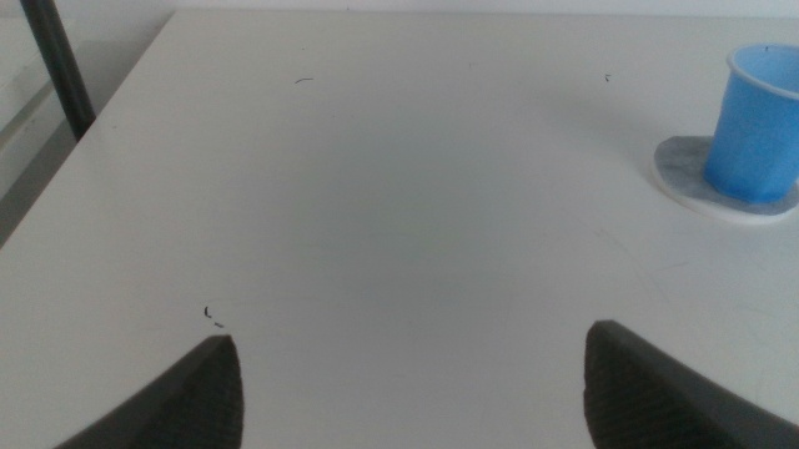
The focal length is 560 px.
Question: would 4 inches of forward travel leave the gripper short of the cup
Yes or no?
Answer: Yes.

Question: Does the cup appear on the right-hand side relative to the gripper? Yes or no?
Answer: Yes.

